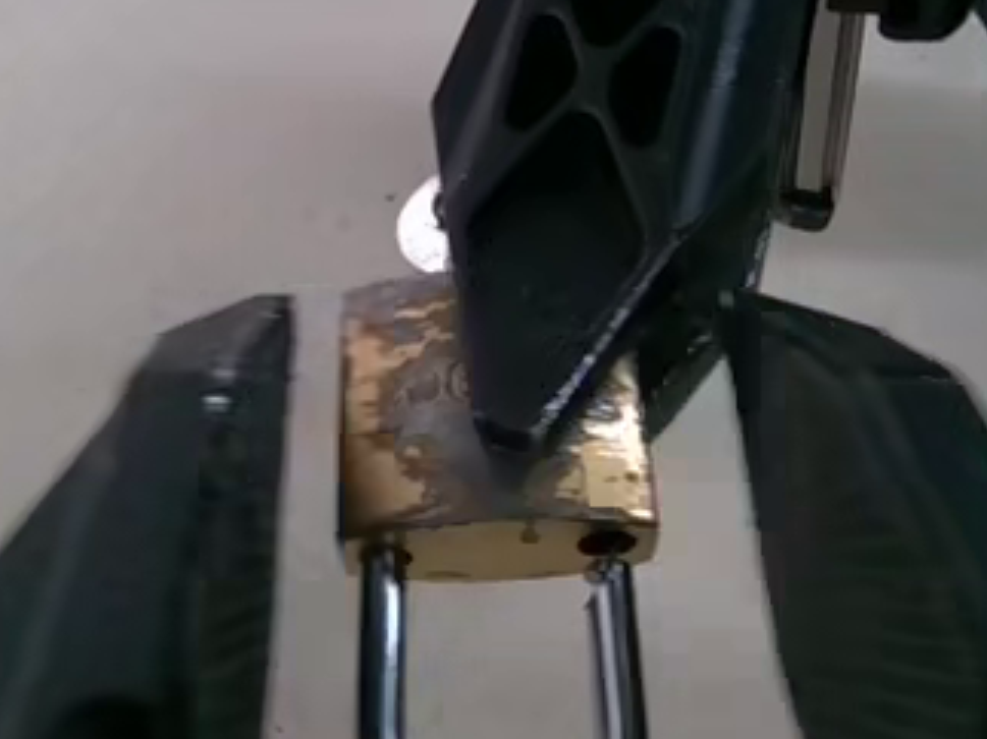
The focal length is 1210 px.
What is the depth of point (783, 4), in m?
0.102
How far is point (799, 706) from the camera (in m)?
0.087
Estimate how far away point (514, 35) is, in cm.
9.8
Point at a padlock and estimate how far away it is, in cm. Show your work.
Position in the image: (438, 505)
Edge pixels: (362, 589), (631, 589)
Span in the image = 631 - 362 = 269 px
Physical span ≈ 2.2 cm
Depth = focal length * physical span / span in the image = 1210 * 2.2 / 269 = 9.9 cm
